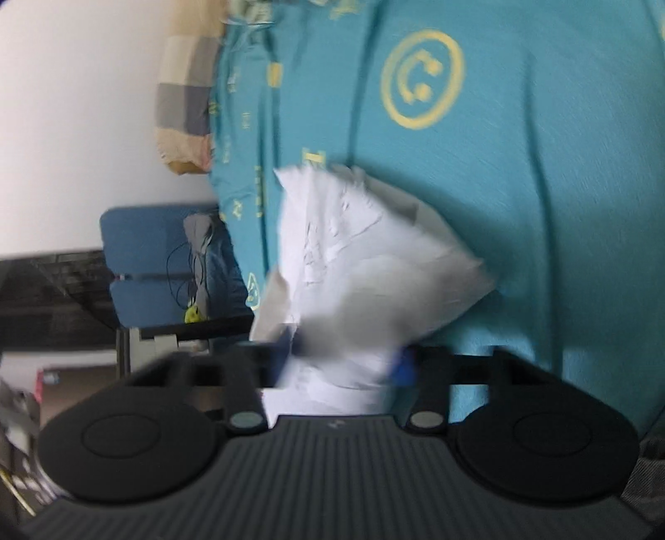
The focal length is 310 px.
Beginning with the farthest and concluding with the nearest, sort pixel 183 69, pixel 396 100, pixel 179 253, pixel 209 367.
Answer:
1. pixel 179 253
2. pixel 183 69
3. pixel 396 100
4. pixel 209 367

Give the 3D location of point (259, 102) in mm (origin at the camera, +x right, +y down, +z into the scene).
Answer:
(-135, -266, 471)

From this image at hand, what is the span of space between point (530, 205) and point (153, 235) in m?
1.518

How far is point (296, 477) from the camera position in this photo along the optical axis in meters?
0.041

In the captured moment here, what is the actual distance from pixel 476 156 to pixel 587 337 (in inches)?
4.16

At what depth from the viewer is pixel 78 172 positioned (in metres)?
0.971

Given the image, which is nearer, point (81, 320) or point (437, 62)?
point (437, 62)

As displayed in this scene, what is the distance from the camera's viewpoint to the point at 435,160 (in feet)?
0.566

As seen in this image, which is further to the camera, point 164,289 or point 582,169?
point 164,289

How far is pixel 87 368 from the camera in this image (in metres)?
1.556

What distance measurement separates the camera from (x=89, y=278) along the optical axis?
53.56 inches

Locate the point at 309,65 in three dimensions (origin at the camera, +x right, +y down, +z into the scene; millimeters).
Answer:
(-34, -231, 317)

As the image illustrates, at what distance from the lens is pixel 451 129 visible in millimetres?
159

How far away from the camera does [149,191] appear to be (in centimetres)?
120.9

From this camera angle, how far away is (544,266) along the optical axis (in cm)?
11.5

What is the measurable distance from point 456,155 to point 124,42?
1.327m

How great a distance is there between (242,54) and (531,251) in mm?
740

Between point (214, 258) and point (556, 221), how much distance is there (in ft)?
3.670

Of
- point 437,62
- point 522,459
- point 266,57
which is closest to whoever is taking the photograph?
point 522,459

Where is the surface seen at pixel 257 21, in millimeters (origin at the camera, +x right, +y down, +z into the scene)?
(-182, -536, 532)

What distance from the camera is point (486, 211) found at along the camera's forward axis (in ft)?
0.472

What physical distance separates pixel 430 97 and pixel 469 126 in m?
0.039

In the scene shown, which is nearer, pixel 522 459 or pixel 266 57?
pixel 522 459
